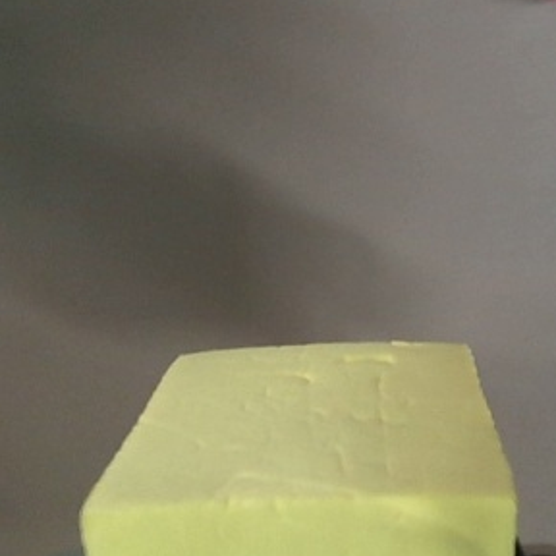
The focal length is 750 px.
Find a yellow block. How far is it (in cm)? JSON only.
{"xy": [298, 520], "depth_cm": 10.6}
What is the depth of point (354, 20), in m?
0.250
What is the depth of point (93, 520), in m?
0.107
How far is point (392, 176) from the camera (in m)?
0.262
